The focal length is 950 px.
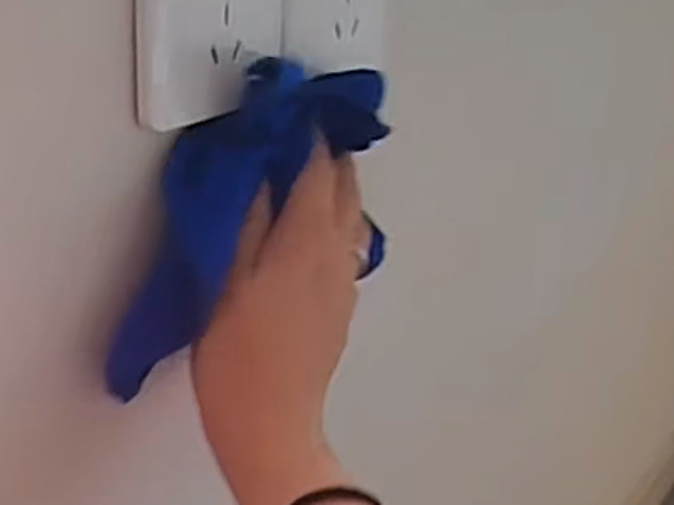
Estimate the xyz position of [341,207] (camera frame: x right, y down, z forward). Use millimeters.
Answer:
(1, -18, 384)

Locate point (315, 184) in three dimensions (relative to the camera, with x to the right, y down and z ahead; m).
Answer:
(-0.009, -0.027, 0.377)

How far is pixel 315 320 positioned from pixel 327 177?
64mm

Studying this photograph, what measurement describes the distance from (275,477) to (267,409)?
0.02m

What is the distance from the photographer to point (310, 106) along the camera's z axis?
37.5cm

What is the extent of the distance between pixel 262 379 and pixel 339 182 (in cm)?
9.2

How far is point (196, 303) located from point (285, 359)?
38 mm

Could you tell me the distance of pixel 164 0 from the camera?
1.097 ft

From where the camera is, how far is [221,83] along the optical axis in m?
0.36

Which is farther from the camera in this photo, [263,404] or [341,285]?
[341,285]

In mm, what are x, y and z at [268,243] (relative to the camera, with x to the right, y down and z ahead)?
(-26, -3, 356)

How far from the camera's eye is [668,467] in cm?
148.7

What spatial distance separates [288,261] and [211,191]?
0.129 ft

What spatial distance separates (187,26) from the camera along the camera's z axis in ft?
1.13

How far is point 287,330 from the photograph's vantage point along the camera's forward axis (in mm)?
341

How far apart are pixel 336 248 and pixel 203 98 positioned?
0.255 ft

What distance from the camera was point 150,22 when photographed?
332mm

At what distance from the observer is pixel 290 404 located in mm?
341

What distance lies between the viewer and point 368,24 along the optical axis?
1.470 feet
